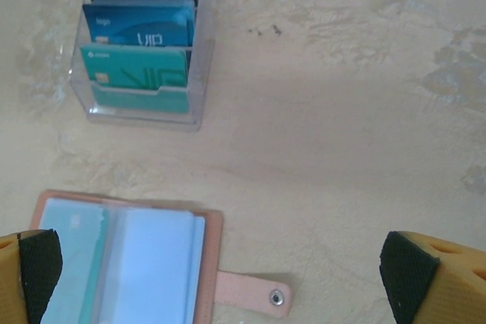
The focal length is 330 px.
Is the blue credit card at x=143, y=27 located left or right of the gripper in the camera view?
left
As the camera sees it, how much left or right, up or down, and forward or back does the teal credit card at x=137, y=70 need to travel to get to the blue credit card at x=143, y=27? Report lengths in cm.
right 0.5 centimeters, up 3.5 centimeters, back 0.4 centimeters
